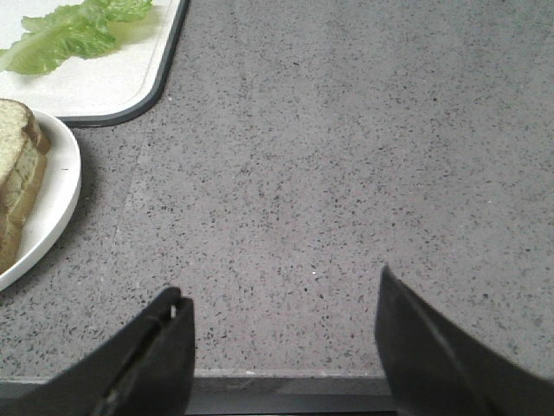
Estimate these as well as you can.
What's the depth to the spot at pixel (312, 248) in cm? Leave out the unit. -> 27.4
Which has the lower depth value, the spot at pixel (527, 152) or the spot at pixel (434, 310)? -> spot at pixel (434, 310)
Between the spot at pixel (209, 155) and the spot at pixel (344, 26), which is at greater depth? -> spot at pixel (344, 26)
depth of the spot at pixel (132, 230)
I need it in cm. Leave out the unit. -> 29.1
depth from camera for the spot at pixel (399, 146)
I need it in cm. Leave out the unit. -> 32.2
